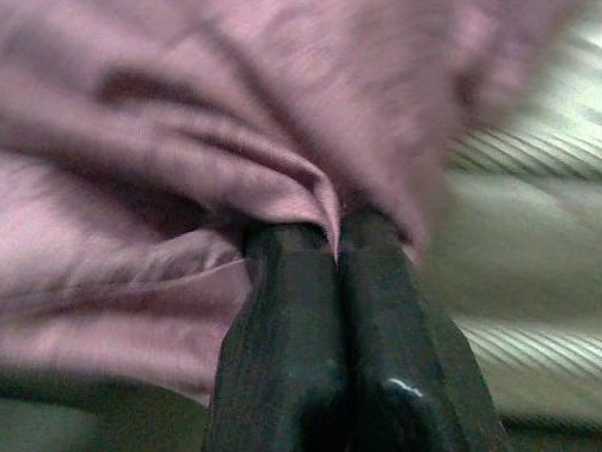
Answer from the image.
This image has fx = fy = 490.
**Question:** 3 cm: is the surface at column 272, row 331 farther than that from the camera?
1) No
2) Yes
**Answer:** 2

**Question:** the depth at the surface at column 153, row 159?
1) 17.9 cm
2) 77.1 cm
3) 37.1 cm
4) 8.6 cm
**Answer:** 4

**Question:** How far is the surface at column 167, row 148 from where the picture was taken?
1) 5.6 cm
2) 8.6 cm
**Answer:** 2

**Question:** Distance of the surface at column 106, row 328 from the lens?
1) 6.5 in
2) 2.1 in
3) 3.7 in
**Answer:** 3

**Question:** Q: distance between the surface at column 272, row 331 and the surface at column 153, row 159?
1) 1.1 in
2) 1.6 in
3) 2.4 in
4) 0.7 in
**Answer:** 2

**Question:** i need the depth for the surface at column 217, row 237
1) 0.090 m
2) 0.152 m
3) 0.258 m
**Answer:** 1

